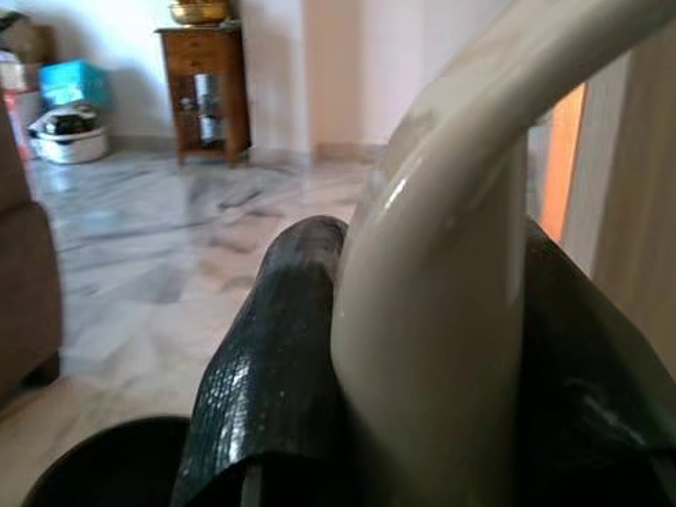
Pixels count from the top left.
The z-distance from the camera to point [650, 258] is 31.1 inches.
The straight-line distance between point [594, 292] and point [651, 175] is 30.7 inches.
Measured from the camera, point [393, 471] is 2.4 inches away.
